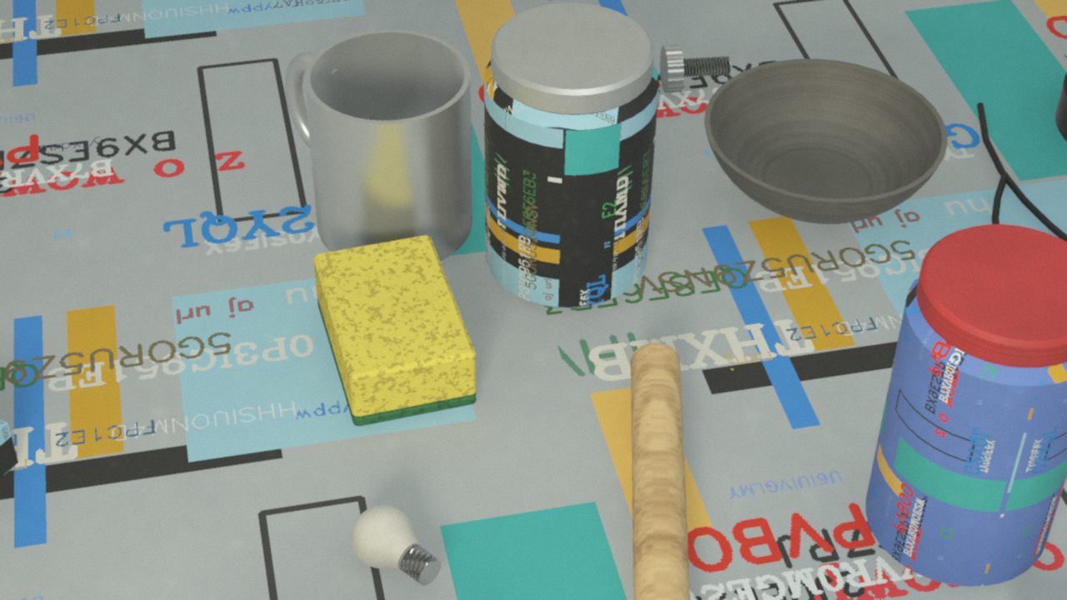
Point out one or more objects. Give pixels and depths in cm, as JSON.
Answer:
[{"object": "sponge", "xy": [394, 330], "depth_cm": 88.2}, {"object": "jar", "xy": [976, 409], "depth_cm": 73.3}]

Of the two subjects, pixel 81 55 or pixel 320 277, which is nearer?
pixel 320 277

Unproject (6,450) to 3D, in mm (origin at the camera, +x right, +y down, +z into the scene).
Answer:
(-251, 71, 848)

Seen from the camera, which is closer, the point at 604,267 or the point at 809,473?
the point at 809,473

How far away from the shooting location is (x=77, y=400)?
893mm

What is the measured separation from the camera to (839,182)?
3.369ft

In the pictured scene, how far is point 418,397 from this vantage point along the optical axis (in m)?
0.879

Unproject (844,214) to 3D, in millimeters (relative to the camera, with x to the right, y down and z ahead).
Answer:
(168, -46, 964)

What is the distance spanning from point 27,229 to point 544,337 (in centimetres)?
30.0

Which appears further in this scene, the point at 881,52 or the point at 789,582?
the point at 881,52

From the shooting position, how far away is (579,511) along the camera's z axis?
84.2 cm

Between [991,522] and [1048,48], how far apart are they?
465 mm

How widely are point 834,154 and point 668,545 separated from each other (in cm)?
33.9

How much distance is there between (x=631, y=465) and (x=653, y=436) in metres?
0.027

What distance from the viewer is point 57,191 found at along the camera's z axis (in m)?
1.018

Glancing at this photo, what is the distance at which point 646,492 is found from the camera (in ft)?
2.689

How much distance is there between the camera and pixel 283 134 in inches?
41.78

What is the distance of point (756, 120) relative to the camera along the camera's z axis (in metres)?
1.048
